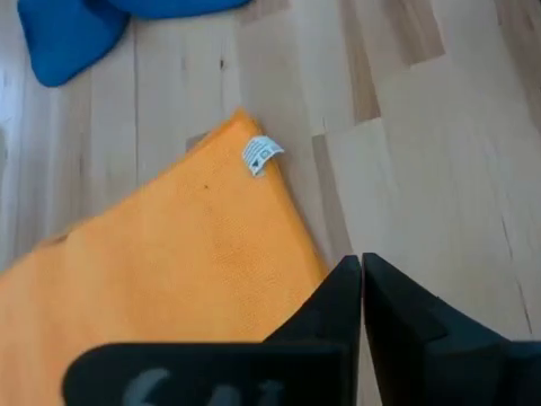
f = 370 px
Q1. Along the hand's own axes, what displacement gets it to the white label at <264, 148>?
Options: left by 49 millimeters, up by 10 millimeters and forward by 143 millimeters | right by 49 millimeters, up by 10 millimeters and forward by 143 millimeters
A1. left by 49 millimeters, up by 10 millimeters and forward by 143 millimeters

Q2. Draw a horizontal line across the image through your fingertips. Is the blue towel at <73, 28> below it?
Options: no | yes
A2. no

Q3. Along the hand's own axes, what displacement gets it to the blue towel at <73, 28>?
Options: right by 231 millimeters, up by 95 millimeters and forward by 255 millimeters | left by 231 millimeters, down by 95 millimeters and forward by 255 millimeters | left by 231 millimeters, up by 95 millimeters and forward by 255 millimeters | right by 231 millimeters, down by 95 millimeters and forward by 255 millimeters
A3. left by 231 millimeters, up by 95 millimeters and forward by 255 millimeters

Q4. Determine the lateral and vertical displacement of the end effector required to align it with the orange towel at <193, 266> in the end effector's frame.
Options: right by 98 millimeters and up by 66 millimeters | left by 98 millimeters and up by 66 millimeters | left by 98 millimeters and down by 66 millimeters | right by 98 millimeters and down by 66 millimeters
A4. left by 98 millimeters and down by 66 millimeters

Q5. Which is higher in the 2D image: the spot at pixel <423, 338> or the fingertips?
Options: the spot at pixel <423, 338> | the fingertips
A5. the fingertips

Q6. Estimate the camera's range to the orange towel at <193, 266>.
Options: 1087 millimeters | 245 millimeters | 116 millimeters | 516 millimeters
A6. 245 millimeters

